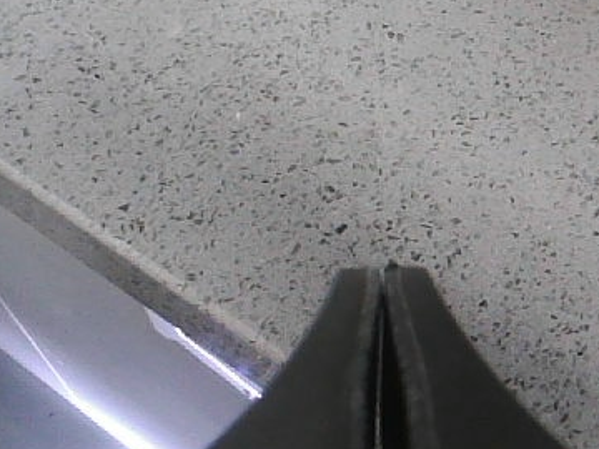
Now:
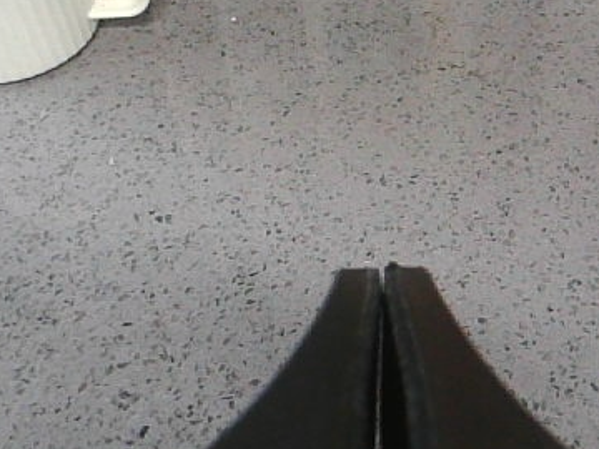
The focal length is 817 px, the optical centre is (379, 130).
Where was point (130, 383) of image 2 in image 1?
[337, 180]
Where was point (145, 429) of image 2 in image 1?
[343, 227]
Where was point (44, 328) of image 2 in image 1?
[265, 101]
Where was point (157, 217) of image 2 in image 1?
[389, 32]
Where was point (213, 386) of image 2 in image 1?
[415, 211]
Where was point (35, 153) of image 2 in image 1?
out of view
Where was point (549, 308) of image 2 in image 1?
out of view
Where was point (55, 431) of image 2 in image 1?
[260, 199]
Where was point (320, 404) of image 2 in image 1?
on the gripper
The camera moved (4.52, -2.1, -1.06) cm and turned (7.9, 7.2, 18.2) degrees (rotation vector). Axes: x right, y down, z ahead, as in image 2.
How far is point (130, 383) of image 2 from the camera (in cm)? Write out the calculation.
Match in image 1: (337, 180)
Lens distortion: small
With the camera's turn undone = (337, 180) rotated by (-7.9, -7.2, -18.2) degrees = (269, 322)
Disparity in x = 269 − 130 = 139 px
Pixels from centre = 269 − 379 = -110 px
Depth = (focal length × move right − pixels from centre × move ahead) / disparity = (817 × 4.52 − (-110) × (-1.06)) / 139 = (3692.84 − 116.6) / 139 = 3576.24 / 139 = 25.7 cm
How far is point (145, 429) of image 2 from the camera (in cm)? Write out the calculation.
Match in image 1: (343, 227)
Lens distortion: small
With the camera's turn undone = (343, 227) rotated by (-7.9, -7.2, -18.2) degrees = (290, 367)
Disparity in x = 290 − 145 = 145 px
Pixels from centre = 290 − 379 = -89 px
Depth = (focal length × move right − pixels from centre × move ahead) / disparity = (817 × 4.52 − (-89) × (-1.06)) / 145 = (3692.84 − 94.34) / 145 = 3598.5 / 145 = 24.8 cm
